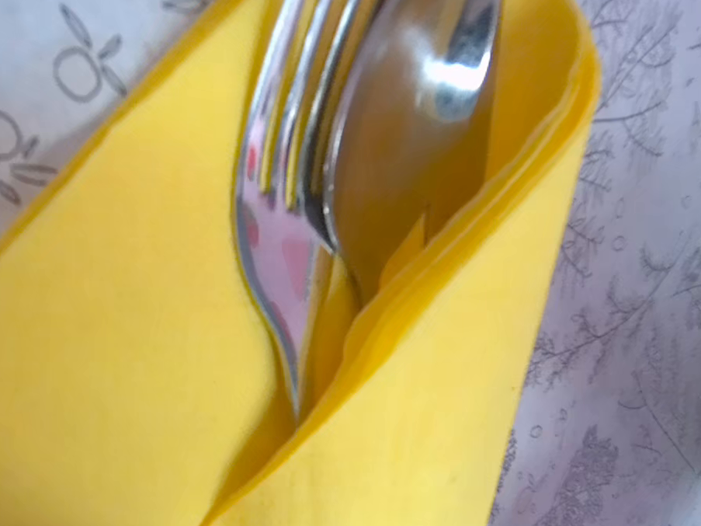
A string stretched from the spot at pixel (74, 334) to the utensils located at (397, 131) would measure 61 mm.
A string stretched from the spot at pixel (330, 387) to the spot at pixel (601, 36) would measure 123 mm.
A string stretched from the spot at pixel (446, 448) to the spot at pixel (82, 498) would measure 79 mm.
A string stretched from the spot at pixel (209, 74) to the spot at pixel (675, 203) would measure 209 mm.
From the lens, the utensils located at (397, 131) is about 95 mm away.
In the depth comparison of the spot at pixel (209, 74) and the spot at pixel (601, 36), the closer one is the spot at pixel (209, 74).
